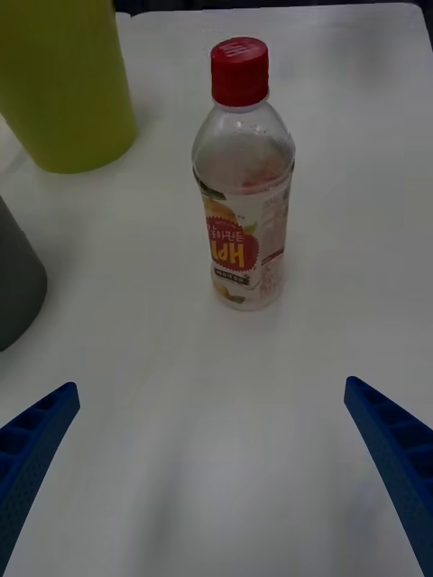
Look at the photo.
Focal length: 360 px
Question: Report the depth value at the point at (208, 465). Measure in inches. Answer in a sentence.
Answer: I'd say 10.3 inches.

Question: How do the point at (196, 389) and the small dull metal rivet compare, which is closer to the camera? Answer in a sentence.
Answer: I can't answer that: there isn't a small dull metal rivet in the photo.

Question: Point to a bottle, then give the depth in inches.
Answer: (242, 177), 8.4 inches

